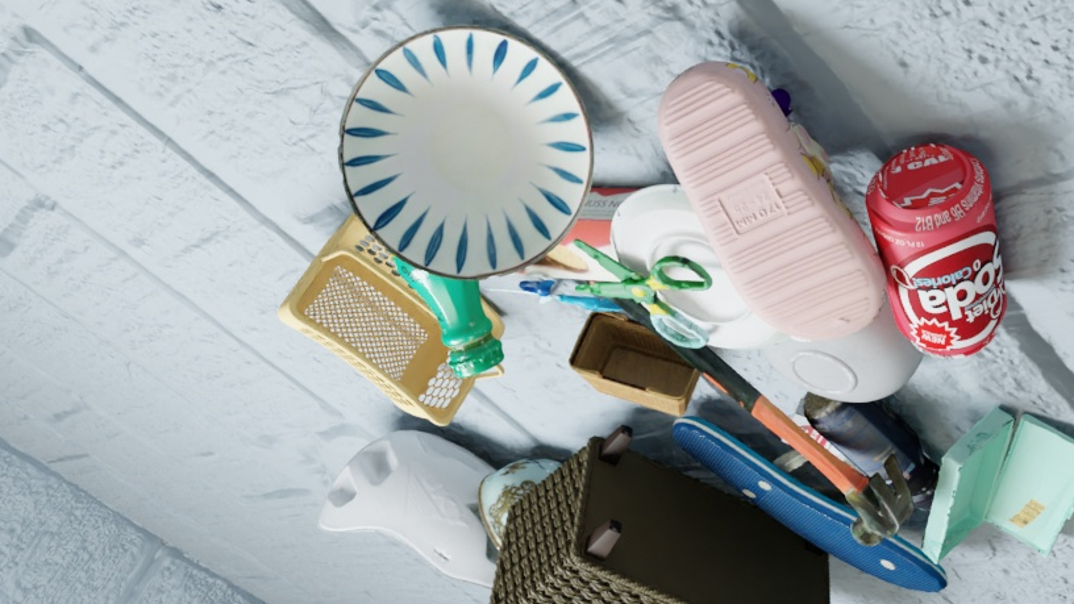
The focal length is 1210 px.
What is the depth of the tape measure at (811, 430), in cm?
108.1
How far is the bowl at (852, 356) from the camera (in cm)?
91.3
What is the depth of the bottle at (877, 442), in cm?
102.0
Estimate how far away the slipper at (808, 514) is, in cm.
115.0
